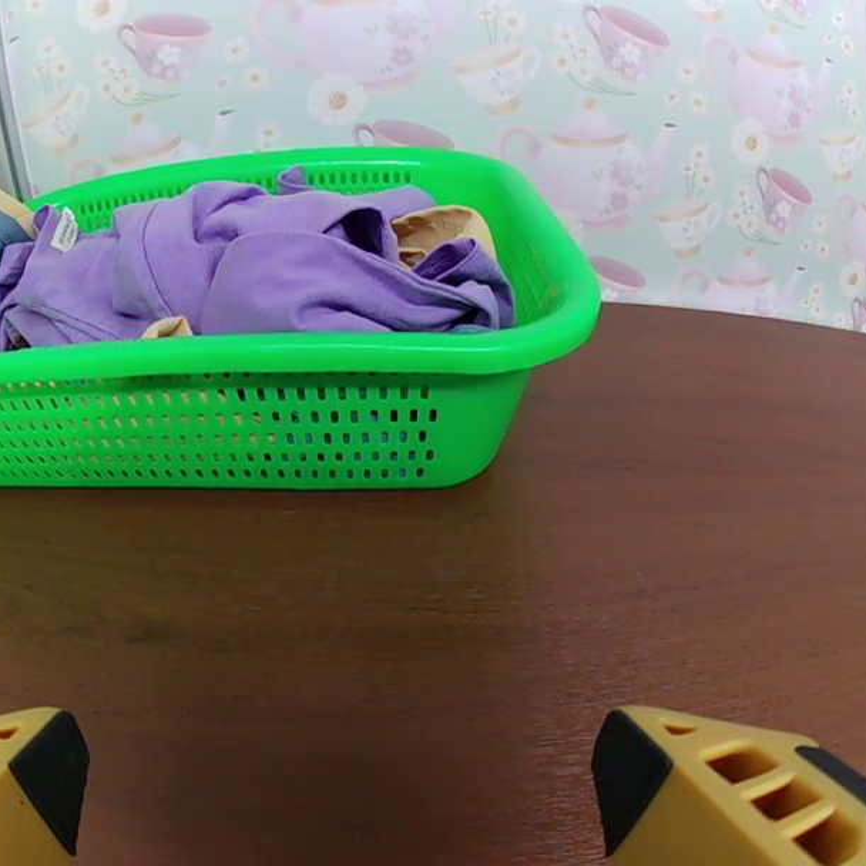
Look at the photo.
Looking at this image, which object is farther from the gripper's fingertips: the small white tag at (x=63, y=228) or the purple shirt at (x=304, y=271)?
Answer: small white tag
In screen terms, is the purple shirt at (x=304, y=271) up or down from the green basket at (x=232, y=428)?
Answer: up
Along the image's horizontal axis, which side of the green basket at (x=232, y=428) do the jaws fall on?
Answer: right
